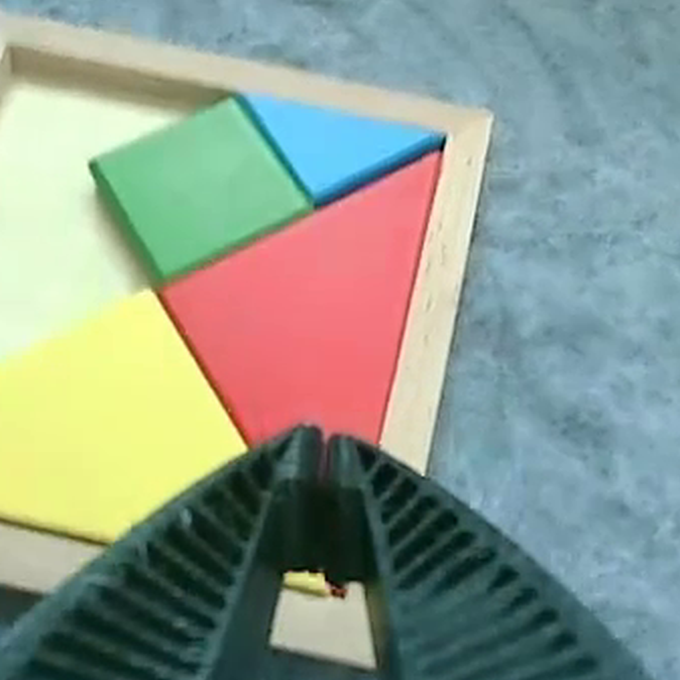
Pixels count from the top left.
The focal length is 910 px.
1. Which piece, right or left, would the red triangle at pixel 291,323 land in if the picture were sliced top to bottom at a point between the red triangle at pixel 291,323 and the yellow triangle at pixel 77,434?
right
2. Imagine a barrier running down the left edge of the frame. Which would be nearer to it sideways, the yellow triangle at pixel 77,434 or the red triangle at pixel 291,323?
the yellow triangle
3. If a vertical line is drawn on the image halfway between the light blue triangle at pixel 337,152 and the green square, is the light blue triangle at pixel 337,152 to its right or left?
right
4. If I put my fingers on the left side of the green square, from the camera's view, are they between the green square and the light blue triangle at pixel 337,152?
no
